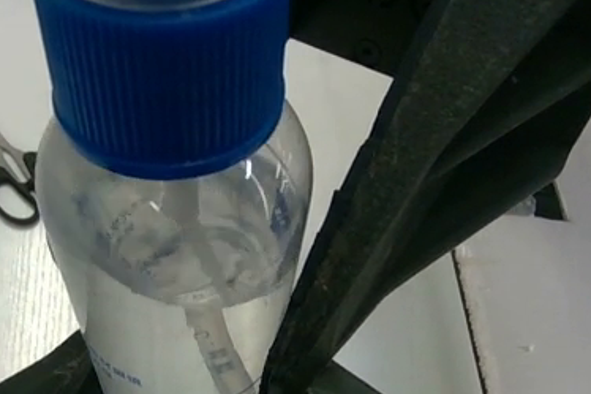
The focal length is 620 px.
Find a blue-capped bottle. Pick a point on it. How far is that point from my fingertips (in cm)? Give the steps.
Where the fingertips would meet: at (193, 322), depth ≈ 14.9 cm
Blue-capped bottle: at (173, 182), depth ≈ 7.2 cm
Ahead = object depth - fingertip depth = 7.2 - 14.9 = -7.7 cm
Right of the fingertips ≈ 0.1 cm
Down from the fingertips ≈ -2.5 cm
Straight-line distance = √(ahead² + right² + down²) = √((-7.7)² + 0.1² + (-2.5)²) = 8.1 cm
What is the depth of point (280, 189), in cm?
7.7
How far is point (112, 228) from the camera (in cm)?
7.7
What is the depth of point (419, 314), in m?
0.496
